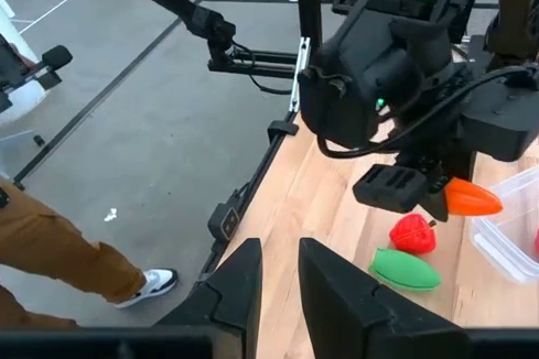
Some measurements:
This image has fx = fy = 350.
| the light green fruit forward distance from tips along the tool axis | 12.1in |
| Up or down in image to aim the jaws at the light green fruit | down |
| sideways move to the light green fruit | 7.4in right |
